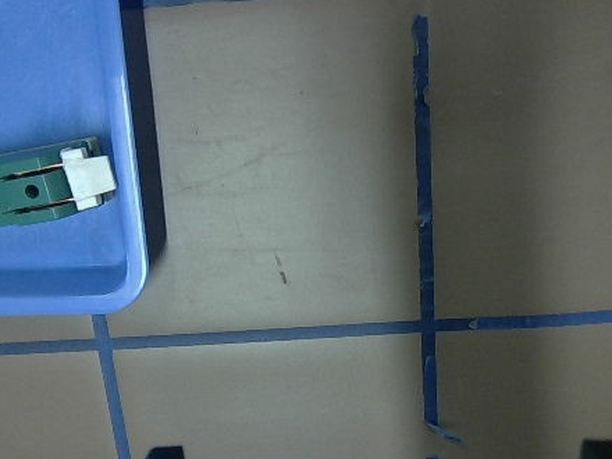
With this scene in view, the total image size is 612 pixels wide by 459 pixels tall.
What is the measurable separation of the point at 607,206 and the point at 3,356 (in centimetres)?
45.2

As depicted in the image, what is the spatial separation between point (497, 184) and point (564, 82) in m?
0.08

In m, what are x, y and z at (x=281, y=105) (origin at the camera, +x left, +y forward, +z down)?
(0.016, 0.427, -0.082)

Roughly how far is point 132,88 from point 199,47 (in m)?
0.05

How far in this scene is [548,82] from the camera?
0.41 m

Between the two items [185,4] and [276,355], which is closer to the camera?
[185,4]

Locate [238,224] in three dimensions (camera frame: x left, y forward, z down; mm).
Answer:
(47, 453, -3)

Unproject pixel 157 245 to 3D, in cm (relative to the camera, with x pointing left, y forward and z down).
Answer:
(10.5, 46.0, 1.1)

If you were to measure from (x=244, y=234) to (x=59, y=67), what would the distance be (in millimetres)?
163

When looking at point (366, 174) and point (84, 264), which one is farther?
point (84, 264)

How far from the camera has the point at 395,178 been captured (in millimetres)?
438

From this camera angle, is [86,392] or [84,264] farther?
[86,392]

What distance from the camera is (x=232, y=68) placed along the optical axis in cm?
42.2

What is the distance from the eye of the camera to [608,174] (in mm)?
429

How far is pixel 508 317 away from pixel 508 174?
106 millimetres

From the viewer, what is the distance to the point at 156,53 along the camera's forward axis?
16.59 inches

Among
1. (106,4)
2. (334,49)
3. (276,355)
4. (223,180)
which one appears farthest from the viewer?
(276,355)

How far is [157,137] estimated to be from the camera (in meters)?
0.44

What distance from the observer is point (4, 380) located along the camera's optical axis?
500 millimetres

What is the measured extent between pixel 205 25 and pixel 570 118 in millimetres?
246

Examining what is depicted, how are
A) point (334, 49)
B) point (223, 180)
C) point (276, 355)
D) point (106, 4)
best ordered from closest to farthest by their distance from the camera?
point (106, 4) → point (334, 49) → point (223, 180) → point (276, 355)

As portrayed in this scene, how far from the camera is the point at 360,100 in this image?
1.389 ft

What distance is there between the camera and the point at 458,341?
1.544 ft
